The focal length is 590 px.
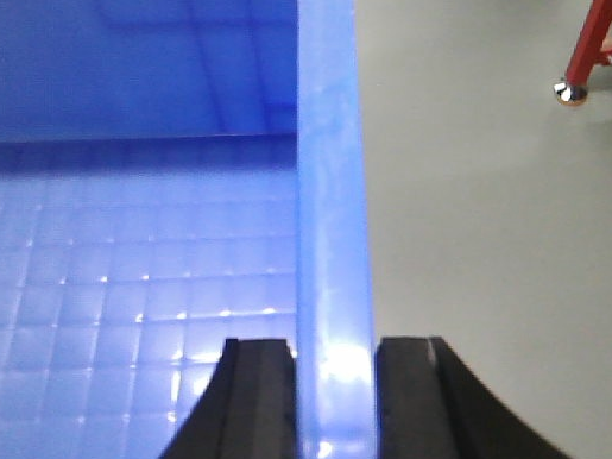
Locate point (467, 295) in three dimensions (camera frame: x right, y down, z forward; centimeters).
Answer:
(35.8, 14.7, 129.4)

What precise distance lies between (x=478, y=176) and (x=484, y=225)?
12.6cm

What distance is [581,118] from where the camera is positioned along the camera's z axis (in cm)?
149.8

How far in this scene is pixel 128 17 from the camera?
260 millimetres

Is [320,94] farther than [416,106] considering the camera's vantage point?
No

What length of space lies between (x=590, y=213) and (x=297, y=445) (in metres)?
1.408

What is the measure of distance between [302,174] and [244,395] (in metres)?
0.068

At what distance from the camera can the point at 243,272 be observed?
0.303 meters

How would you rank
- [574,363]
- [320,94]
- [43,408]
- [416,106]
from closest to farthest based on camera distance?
1. [320,94]
2. [43,408]
3. [574,363]
4. [416,106]

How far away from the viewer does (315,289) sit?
0.126 metres

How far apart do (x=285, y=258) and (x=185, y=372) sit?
74 mm

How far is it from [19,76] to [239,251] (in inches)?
5.37

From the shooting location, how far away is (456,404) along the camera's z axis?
0.295 feet

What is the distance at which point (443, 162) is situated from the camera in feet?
4.670

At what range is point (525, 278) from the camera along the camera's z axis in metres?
1.296

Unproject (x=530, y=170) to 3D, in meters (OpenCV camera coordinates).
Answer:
(0.574, -0.150, 1.484)

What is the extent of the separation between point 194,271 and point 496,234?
3.786 ft

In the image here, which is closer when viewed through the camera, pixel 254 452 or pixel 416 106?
pixel 254 452

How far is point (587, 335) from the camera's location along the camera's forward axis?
1.214m

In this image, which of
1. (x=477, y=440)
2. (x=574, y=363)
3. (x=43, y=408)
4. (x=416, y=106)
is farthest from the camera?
(x=416, y=106)

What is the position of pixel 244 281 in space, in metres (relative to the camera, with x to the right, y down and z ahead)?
(-0.031, 0.026, 0.300)

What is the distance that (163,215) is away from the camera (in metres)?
0.313

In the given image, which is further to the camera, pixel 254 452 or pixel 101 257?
pixel 101 257
